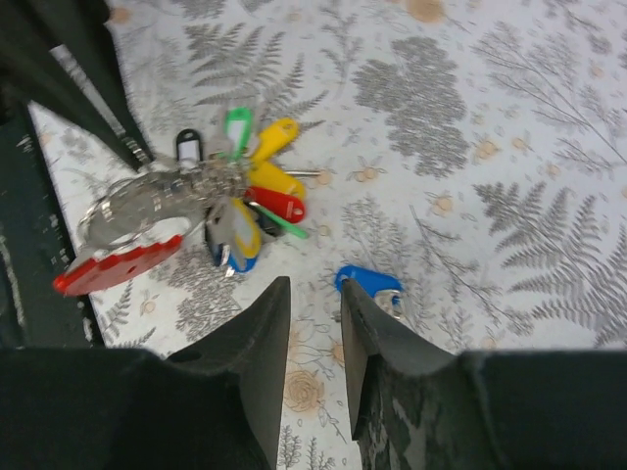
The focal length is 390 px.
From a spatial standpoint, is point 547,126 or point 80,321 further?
point 547,126

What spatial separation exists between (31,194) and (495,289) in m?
0.362

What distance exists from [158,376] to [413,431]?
3.4cm

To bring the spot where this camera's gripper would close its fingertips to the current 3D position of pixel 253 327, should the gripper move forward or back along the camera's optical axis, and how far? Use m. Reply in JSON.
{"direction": "back", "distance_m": 0.056}

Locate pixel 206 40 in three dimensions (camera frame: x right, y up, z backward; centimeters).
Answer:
(-9.7, 17.4, -33.3)

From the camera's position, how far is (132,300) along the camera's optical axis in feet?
0.915

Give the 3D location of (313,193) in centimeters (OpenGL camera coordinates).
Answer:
(-0.3, 3.5, -29.4)

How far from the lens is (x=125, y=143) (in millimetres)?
155

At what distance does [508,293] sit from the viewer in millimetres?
270

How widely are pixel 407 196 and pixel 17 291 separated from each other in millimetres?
301

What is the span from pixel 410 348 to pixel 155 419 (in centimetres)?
5.7

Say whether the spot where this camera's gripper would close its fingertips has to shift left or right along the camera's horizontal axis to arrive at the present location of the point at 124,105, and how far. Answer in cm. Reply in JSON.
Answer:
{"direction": "left", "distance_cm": 7.6}

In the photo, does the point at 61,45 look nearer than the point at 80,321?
Yes

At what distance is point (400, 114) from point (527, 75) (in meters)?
0.112

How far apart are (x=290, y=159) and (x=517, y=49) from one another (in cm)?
21.4

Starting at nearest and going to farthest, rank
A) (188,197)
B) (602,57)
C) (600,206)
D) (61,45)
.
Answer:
(61,45) < (188,197) < (600,206) < (602,57)

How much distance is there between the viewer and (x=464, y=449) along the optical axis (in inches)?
1.34

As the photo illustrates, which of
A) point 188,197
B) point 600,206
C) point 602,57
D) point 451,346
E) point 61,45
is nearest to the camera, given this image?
point 61,45

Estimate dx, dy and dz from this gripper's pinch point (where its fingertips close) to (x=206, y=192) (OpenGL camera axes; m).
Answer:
(-0.057, 0.043, -0.051)

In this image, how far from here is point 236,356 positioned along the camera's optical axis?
0.242ft

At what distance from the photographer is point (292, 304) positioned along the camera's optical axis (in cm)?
27.4

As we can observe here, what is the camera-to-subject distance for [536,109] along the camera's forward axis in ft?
0.999

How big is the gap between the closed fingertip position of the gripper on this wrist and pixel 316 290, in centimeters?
12.8

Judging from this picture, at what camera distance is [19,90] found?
6.79 inches

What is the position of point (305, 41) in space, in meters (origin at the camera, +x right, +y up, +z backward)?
(-0.010, 0.171, -0.329)

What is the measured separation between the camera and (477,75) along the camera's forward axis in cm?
31.4

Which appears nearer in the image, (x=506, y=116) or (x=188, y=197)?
(x=188, y=197)
